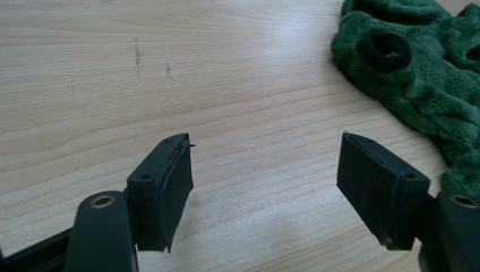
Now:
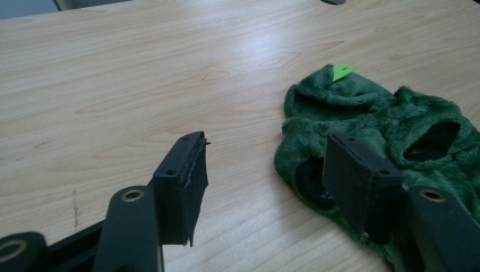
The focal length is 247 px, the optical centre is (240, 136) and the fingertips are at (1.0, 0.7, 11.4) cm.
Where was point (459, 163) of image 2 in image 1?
out of view
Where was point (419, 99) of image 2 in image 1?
out of view
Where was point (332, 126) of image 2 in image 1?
[391, 26]
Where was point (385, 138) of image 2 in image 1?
[444, 47]
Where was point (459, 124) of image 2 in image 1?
out of view
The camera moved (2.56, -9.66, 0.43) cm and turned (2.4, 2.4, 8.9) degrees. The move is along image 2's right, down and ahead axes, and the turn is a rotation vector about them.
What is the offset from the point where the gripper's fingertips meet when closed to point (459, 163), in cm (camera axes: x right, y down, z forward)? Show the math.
In image 1: out of view, so can't triangulate
Depth ≈ 19.7 cm
Right of the camera ≈ 17.7 cm
Down from the camera ≈ 2.2 cm
Offset = (right, down, depth) − fingertips = (17.7, 2.2, 19.7) − (1.0, 0.7, 11.4) = (16.7, 1.5, 8.3) cm
Is that point where the fingertips would close? no
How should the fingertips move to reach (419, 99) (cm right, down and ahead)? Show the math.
In image 1: out of view, so can't triangulate
Depth ≈ 22.9 cm
Right of the camera ≈ 16.8 cm
Down from the camera ≈ -3.5 cm
Offset = (right, down, depth) − fingertips = (16.8, -3.5, 22.9) − (1.0, 0.7, 11.4) = (15.8, -4.2, 11.5) cm
Is that point where the fingertips would close? no
